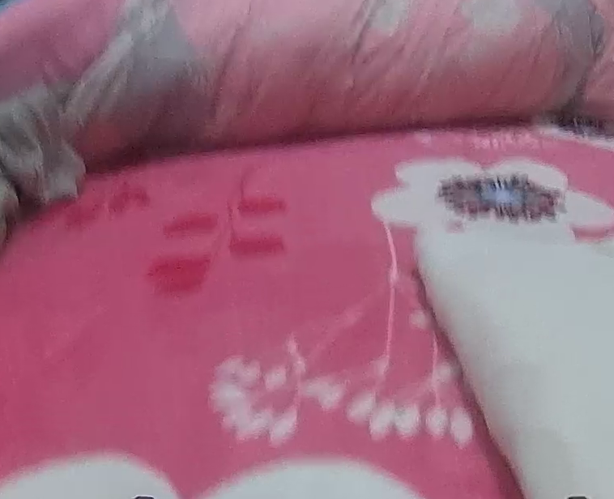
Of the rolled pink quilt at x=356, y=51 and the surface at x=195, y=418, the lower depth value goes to the surface at x=195, y=418.
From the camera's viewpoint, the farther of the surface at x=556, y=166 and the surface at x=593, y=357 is the surface at x=556, y=166.
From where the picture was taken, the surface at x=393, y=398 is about 0.281 m away.
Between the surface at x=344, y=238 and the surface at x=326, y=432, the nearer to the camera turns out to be the surface at x=326, y=432.
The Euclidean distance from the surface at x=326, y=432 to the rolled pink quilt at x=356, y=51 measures 0.583 m.
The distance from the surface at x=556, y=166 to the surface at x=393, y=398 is 0.515 m.
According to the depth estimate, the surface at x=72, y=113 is 0.654 m from the camera.
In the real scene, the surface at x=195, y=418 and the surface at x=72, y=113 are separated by 0.502 m, point to point.
